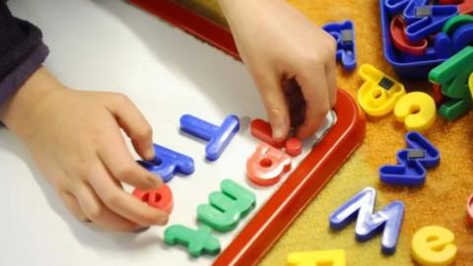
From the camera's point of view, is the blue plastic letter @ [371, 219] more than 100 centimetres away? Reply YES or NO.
NO.

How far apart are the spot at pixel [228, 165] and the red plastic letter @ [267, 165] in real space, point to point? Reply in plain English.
The vector from the spot at pixel [228, 165] to the red plastic letter @ [267, 165] has a length of 2.2 centimetres.

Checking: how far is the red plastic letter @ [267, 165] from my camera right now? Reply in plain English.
The depth of the red plastic letter @ [267, 165] is 60.8 centimetres.

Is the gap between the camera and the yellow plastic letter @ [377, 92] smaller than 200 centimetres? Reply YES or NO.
YES.

